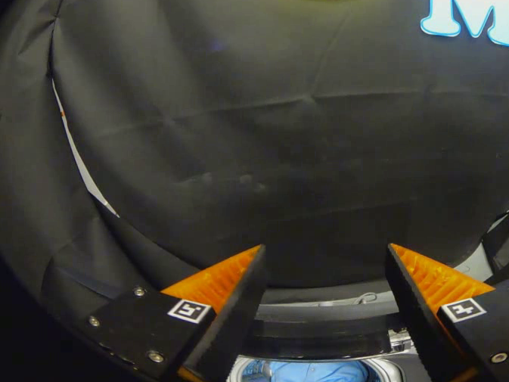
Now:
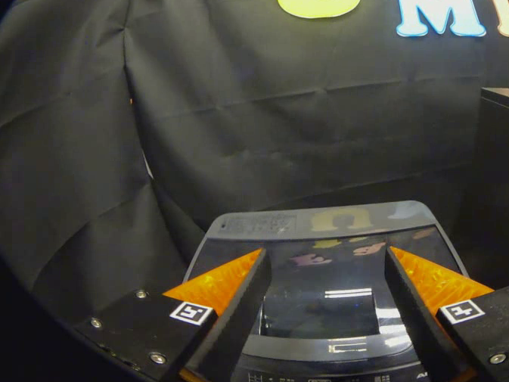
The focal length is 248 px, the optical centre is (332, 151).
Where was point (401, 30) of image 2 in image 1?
[426, 25]
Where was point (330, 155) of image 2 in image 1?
[312, 179]
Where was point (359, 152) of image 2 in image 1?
[348, 177]
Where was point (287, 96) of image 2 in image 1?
[261, 105]
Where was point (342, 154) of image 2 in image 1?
[327, 179]
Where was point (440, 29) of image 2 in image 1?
[475, 31]
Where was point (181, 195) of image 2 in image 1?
[136, 222]
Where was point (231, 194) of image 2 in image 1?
[192, 221]
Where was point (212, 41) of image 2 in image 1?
[160, 28]
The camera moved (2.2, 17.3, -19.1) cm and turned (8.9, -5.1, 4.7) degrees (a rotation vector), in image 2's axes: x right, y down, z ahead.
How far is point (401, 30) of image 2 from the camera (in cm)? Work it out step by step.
In image 1: (426, 25)
Lens distortion: too large to triangulate
Estimated depth: about 72.9 cm
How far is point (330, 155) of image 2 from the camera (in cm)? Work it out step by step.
In image 1: (312, 179)
Lens distortion: too large to triangulate
Estimated depth: about 82.4 cm
